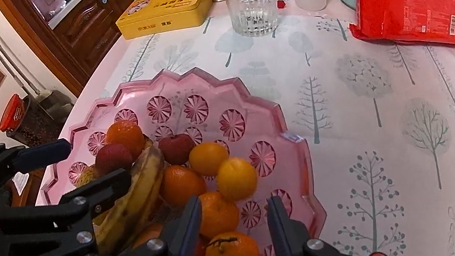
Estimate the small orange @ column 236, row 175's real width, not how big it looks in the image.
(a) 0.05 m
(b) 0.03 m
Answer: b
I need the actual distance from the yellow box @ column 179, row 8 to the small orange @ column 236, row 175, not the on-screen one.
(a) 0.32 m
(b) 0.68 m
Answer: a
